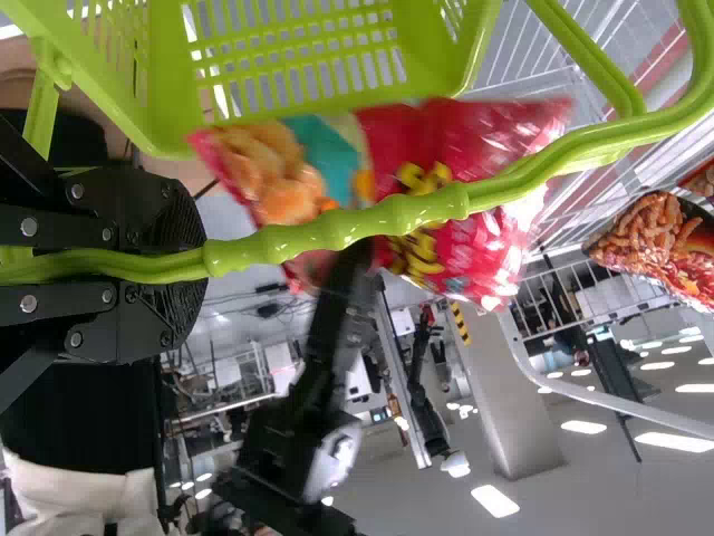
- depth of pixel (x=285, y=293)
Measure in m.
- Roughly 3.814 meters.
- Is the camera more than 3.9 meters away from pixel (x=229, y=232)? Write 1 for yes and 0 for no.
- 0
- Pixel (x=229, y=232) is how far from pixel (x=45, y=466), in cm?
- Estimated: 153.5 centimeters.
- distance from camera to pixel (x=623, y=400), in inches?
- Depth: 21.0 inches.
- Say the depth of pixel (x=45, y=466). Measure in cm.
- Roughly 114.3 centimeters from the viewpoint.
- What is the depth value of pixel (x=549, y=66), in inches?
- Its depth is about 26.2 inches.
